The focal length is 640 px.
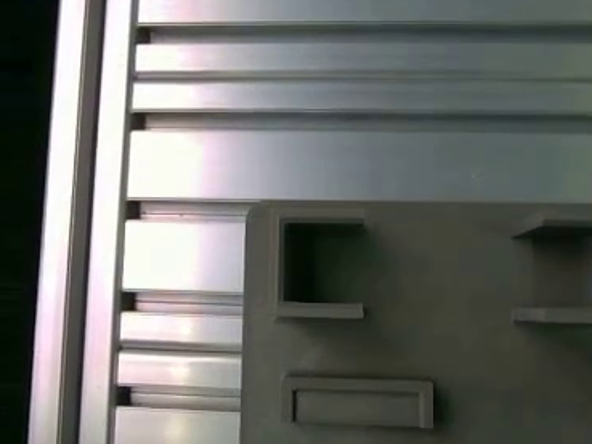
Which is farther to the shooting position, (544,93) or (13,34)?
(13,34)

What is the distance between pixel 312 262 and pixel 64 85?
136 mm

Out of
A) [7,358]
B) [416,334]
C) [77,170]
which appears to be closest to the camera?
[416,334]

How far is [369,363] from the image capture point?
254 mm

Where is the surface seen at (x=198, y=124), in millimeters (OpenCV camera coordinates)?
(-43, -43, 280)

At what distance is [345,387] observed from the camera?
9.58 inches

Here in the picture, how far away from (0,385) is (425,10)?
1077 mm

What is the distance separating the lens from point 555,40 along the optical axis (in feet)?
0.891

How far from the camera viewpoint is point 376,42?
0.277m

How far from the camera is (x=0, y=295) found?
1119 millimetres

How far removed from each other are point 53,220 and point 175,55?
0.297 ft

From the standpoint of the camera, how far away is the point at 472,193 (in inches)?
10.42

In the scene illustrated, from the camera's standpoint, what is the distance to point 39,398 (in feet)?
0.874

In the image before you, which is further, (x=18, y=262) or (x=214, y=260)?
(x=18, y=262)

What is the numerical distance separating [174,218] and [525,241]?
147 millimetres

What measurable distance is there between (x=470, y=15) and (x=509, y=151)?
0.061 m

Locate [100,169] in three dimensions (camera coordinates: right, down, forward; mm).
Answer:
(-86, -23, 276)

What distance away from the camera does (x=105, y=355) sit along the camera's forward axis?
0.267 meters

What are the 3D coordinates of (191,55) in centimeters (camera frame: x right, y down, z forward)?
(-4.6, -7.4, 28.2)

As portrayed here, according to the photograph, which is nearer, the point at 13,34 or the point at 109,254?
the point at 109,254

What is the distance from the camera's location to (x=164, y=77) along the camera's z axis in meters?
0.283

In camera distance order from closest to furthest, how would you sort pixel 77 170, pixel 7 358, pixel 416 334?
pixel 416 334, pixel 77 170, pixel 7 358

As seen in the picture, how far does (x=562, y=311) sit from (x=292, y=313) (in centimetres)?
9.1
